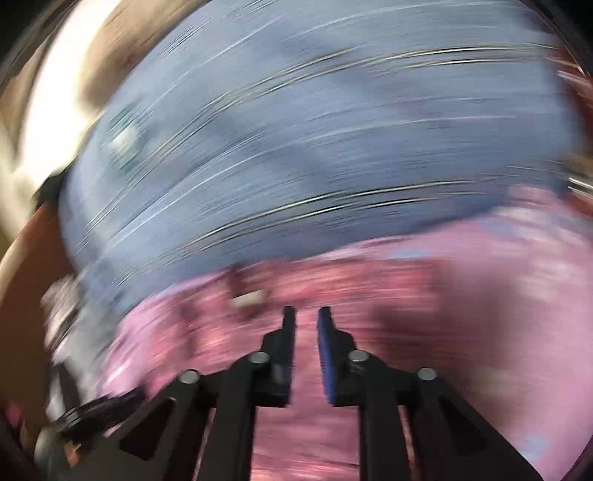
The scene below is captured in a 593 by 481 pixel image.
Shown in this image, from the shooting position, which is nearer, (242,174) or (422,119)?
(422,119)

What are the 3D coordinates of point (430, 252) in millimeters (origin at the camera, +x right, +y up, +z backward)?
(129, -1, -200)

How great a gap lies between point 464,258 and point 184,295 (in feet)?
1.331

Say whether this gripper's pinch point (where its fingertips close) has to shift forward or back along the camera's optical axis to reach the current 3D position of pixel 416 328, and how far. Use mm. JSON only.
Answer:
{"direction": "forward", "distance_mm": 33}

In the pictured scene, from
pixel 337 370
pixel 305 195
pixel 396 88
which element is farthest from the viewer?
pixel 305 195

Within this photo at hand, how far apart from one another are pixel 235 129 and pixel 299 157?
8.1 centimetres

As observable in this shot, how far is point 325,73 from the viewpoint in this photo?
0.554ft

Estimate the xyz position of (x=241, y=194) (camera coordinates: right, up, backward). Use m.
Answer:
(-0.070, 0.067, -0.260)

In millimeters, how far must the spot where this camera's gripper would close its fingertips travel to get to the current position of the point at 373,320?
90

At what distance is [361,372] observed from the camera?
6.8 cm

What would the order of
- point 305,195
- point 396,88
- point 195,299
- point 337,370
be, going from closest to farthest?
point 337,370
point 396,88
point 305,195
point 195,299

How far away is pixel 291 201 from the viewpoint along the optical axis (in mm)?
250

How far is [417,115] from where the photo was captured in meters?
0.169

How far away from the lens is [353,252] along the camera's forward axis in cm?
25.4

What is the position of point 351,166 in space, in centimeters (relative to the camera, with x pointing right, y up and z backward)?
(5.1, 8.5, -21.3)

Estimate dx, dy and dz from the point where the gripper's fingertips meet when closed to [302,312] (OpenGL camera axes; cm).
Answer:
(0.1, -2.7, -10.5)

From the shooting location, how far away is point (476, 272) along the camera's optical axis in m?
0.158

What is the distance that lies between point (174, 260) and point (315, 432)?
0.329 m

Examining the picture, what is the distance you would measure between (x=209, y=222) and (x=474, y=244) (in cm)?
31.7

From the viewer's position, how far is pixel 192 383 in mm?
61

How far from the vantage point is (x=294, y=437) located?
14.1cm

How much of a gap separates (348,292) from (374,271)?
35 millimetres

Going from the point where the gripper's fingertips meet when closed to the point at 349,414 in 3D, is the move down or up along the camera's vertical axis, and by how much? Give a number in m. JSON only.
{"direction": "down", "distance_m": 0.089}

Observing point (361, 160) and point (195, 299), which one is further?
point (195, 299)

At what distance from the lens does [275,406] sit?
67mm

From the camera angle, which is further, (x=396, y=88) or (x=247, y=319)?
(x=247, y=319)

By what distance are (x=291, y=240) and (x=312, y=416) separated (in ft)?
0.645
